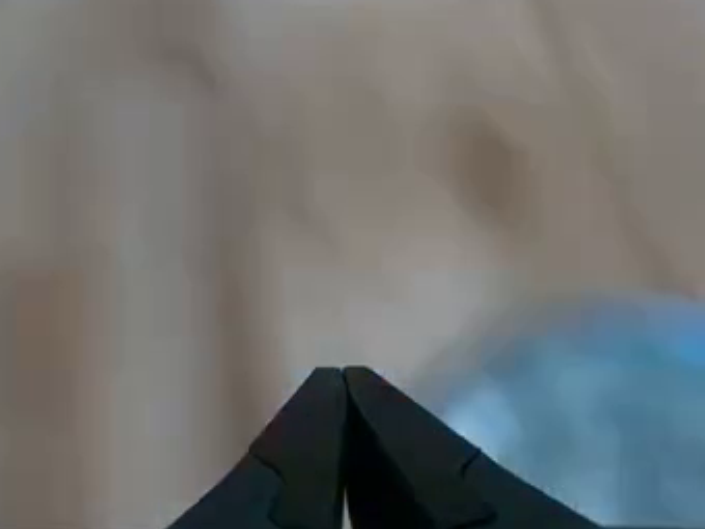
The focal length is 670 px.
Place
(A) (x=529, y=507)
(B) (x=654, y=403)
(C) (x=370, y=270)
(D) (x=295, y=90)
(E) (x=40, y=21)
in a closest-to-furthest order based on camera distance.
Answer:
(A) (x=529, y=507)
(B) (x=654, y=403)
(C) (x=370, y=270)
(D) (x=295, y=90)
(E) (x=40, y=21)

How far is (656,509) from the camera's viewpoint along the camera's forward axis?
146 mm

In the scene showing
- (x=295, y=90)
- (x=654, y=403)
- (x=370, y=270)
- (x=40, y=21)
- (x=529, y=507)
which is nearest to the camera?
(x=529, y=507)

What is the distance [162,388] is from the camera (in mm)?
171

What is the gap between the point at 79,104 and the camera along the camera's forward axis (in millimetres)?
214

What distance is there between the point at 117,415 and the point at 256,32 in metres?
0.127

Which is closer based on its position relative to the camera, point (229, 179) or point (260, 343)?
point (260, 343)

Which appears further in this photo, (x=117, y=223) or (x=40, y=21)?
(x=40, y=21)

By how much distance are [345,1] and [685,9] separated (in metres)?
0.097

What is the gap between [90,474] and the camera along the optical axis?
164 mm

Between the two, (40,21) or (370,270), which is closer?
(370,270)

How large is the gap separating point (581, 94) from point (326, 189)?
0.241 feet

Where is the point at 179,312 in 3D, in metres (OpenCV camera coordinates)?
(-0.047, 0.013, 0.179)

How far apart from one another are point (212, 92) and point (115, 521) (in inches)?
5.04

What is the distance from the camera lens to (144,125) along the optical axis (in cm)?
20.7

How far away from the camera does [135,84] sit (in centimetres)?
21.4

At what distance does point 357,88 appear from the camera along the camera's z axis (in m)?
0.201

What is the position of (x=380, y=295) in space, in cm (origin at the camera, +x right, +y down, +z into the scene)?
(0.7, 0.8, 17.4)

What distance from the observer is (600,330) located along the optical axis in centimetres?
16.3

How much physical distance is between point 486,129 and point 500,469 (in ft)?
0.435

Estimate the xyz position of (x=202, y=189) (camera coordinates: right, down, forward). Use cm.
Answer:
(-4.4, -2.2, 19.4)

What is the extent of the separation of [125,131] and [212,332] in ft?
0.250

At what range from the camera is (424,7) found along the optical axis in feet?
0.687
